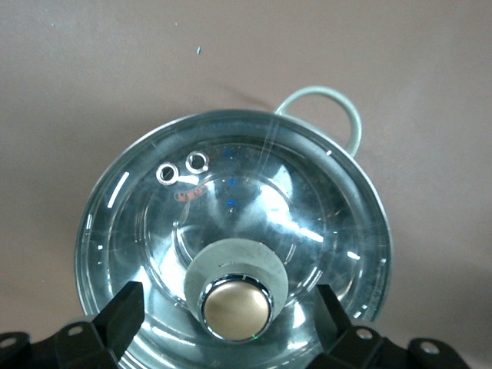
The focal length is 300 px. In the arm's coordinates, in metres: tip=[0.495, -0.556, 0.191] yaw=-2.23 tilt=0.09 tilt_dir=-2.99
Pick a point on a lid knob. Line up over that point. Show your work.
Lid knob: pixel (236, 307)
Where the gripper would land: (229, 300)
Gap right in the image ≈ 0.004 m
Gap up in the image ≈ -0.005 m
Image right, in the arm's axes = (cos(yaw), sin(yaw)) = (cos(-2.23), sin(-2.23)) = (-0.612, -0.790)
Image up, in the arm's axes = (-sin(yaw), cos(yaw)) = (0.790, -0.612)
Move = gap right × image right + gap up × image up = 0.004 × (-0.612, -0.790) + (-0.005) × (0.790, -0.612) = (-0.006, 0.000) m
New position = tip + move = (0.495, -0.556) + (-0.006, 0.000) = (0.489, -0.556) m
Length of the move = √((-0.006)² + 0.000²) = 0.006 m
Already lined up (within 0.02 m)? 0.006 < 0.02, so yes
